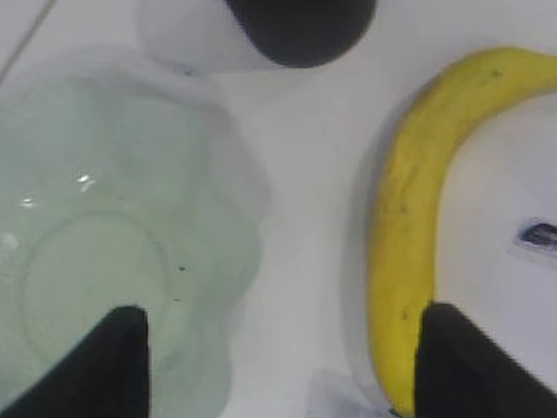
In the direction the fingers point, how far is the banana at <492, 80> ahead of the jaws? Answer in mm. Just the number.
241
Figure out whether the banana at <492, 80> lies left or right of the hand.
right
